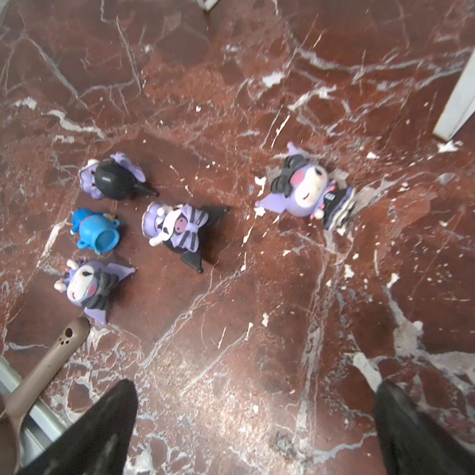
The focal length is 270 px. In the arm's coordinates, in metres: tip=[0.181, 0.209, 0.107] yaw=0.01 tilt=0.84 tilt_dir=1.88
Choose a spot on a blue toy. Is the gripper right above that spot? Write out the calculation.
Blue toy: at (96, 226)
Spot straight below the gripper: (293, 365)
Gap right in the image ≈ -0.163 m
Gap up in the image ≈ 0.104 m
Image right, in the arm's axes = (cos(yaw), sin(yaw)) = (cos(0.01), sin(0.01)) = (1.000, 0.010)
Image up, in the arm's axes = (-sin(yaw), cos(yaw)) = (-0.010, 1.000)
Move = gap right × image right + gap up × image up = -0.163 × (1.000, 0.010) + 0.104 × (-0.010, 1.000) = (-0.164, 0.102) m
Target = tip + move = (0.181, 0.209) + (-0.164, 0.102) = (0.017, 0.311) m
Length of the move = √((-0.164)² + 0.102²) = 0.193 m
Lined up (within 0.02 m)? 0.193 ≥ 0.02, so no
